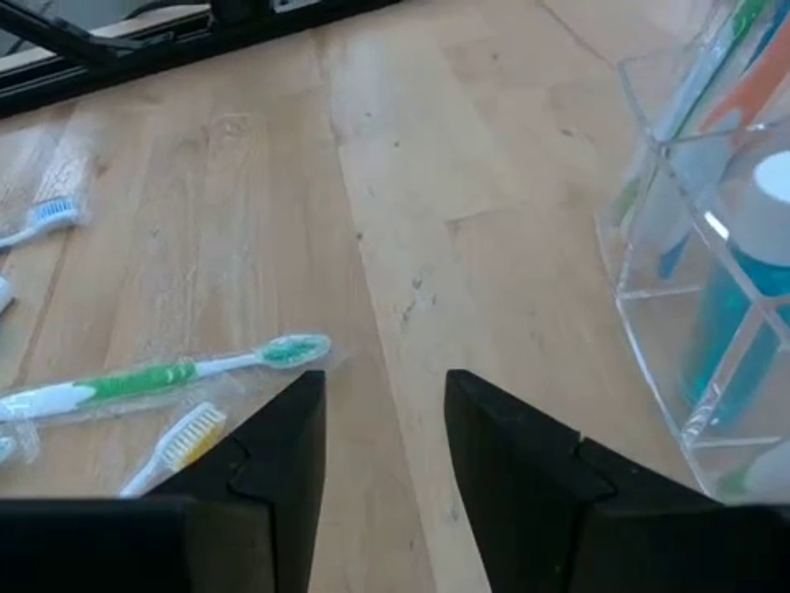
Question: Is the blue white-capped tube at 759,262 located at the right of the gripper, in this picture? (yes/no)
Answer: Yes.

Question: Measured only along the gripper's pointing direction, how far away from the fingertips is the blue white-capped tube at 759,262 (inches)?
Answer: Approximately 1.6 inches.

